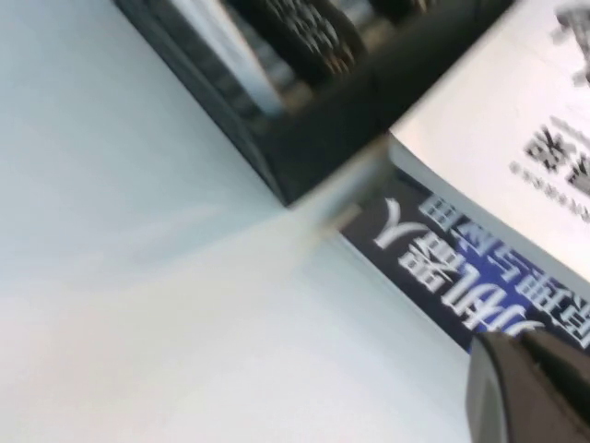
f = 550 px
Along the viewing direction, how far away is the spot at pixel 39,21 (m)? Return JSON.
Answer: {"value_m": 0.525}
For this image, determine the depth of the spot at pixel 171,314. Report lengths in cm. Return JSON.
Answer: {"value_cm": 39.9}
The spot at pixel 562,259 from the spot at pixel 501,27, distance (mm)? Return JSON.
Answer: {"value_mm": 177}
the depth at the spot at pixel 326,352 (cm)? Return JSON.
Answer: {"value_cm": 36.9}
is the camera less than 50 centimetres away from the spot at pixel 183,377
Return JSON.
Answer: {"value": true}
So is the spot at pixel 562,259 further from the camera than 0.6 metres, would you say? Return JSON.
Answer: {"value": false}
